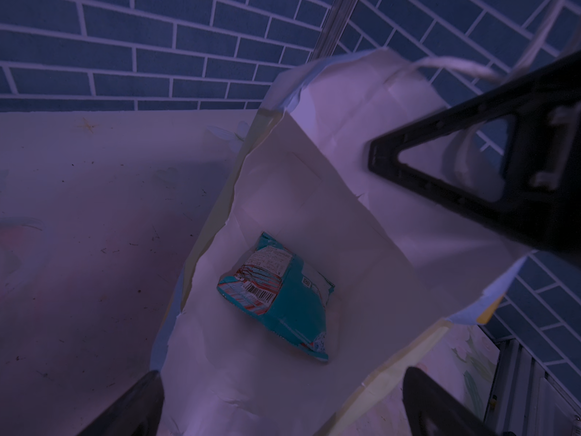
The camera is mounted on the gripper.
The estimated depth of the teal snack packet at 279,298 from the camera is 25.7 cm.
